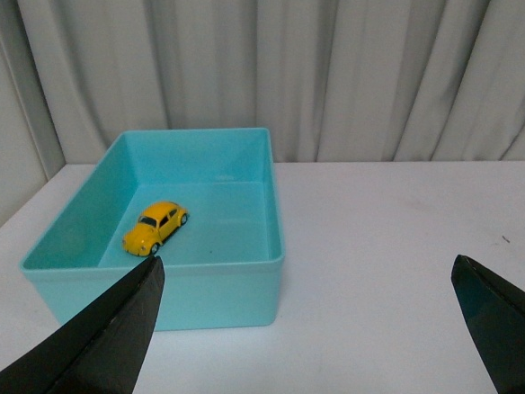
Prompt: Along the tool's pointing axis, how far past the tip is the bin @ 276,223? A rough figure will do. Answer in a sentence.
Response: The bin @ 276,223 lies ahead of the gripper tips, along the gripper axis, by 0.23 metres.

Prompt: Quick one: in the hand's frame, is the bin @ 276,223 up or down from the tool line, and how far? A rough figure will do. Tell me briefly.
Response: It's 0.15 metres down.

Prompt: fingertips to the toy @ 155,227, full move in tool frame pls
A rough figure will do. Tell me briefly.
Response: Shift 0.16 metres left, 0.21 metres down and 0.29 metres forward.

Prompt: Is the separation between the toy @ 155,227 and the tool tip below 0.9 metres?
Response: yes

